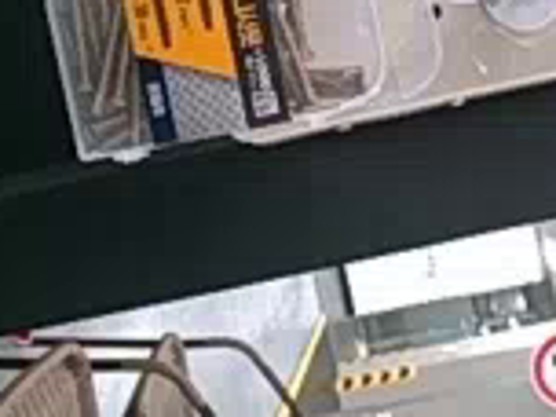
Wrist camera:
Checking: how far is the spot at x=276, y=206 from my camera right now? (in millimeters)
371mm

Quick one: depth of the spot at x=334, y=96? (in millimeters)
252mm

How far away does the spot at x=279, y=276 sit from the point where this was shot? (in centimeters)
37.6cm

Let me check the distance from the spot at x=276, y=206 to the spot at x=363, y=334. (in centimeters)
588.1cm

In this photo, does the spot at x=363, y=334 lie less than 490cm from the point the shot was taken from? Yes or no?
No

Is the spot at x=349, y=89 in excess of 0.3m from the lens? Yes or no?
No

